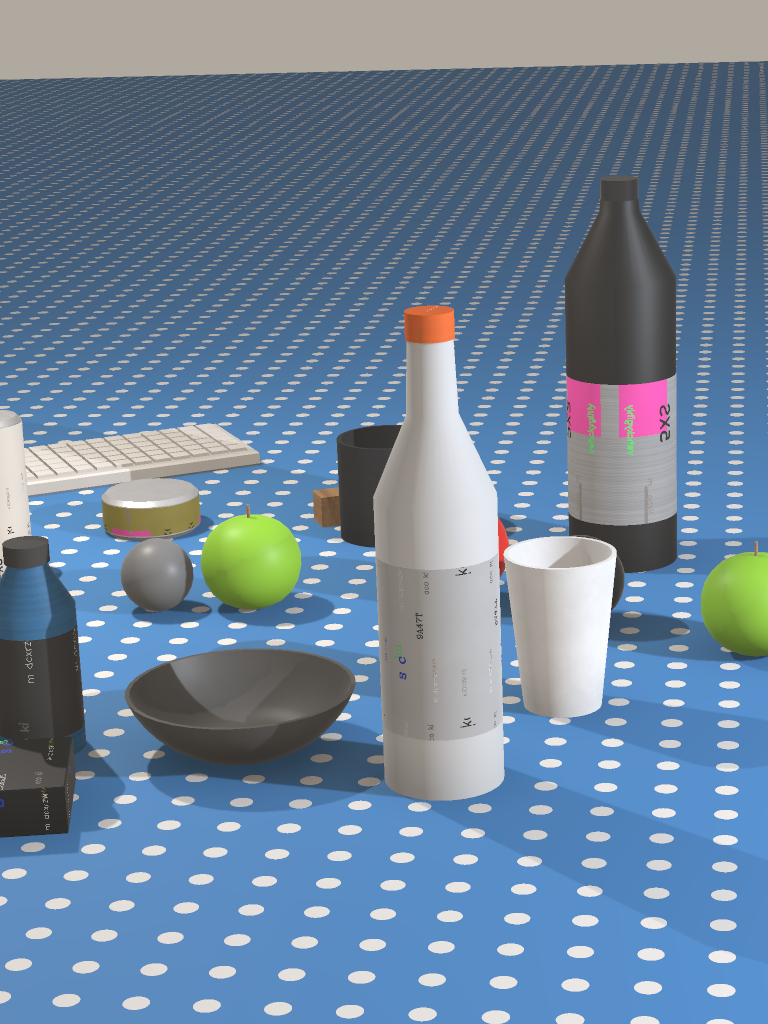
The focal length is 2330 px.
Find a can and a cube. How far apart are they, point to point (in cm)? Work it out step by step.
Can: pixel (151, 509), depth ≈ 200.0 cm
Cube: pixel (326, 507), depth ≈ 202.7 cm
Difference across the image ≈ 15.0 cm
Depth difference = 202.7 - 200.0 = 2.7 cm
Distance = √(difference across the image² + depth difference²) = √(15.0² + 2.7²) = 15.2 cm
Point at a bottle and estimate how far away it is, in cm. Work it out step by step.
Position in the image: (622, 385)
Edges: (566, 374), (675, 374)
Size in the image = 675 - 566 = 109 px
Real size ≈ 8.6 cm
Depth = focal length × real size / size in the image = 2330 × 8.6 / 109 = 183.8 cm
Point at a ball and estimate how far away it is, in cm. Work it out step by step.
Position in the image: (157, 574)
Edges: (157, 538), (157, 610)
Size in the image = 610 - 538 = 72 px
Real size ≈ 5.6 cm
Depth = focal length × real size / size in the image = 2330 × 5.6 / 72 = 181.2 cm
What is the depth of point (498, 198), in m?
3.840
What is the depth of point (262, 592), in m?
1.789
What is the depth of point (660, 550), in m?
1.877
